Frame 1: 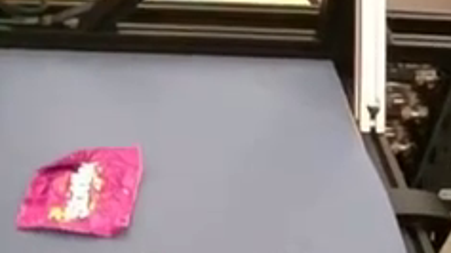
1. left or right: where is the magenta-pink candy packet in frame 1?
Left
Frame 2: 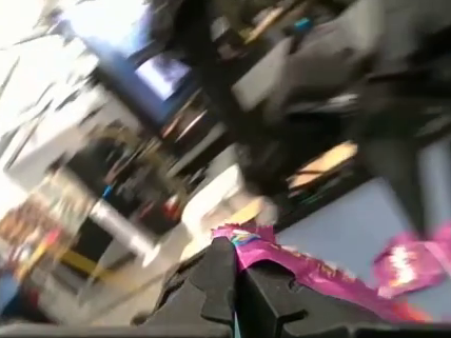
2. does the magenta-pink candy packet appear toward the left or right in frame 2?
Right
